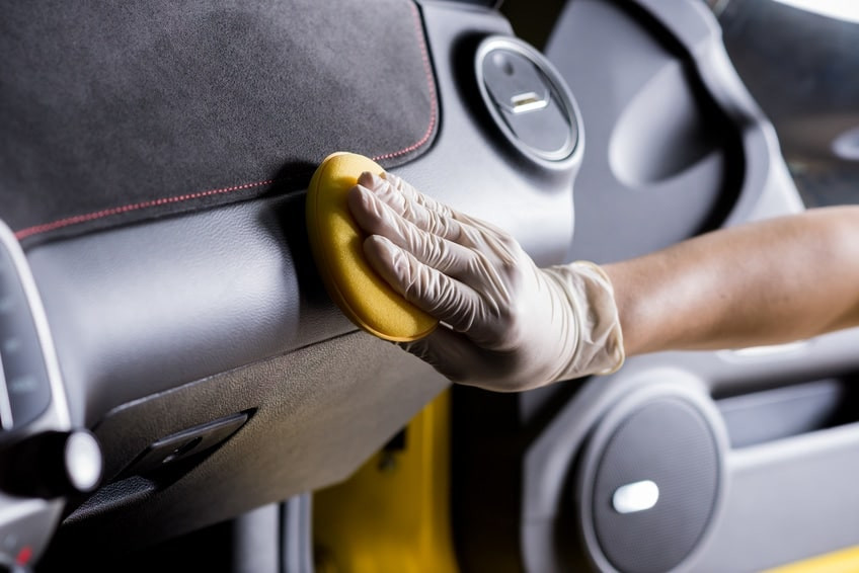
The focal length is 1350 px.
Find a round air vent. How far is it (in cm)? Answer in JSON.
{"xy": [528, 99], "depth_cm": 92.2}
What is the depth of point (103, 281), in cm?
67.3
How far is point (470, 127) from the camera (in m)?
0.881
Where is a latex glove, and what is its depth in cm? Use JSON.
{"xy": [486, 293], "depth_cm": 78.2}
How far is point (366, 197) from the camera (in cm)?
72.8
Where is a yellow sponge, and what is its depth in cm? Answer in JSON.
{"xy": [349, 255], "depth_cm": 72.9}
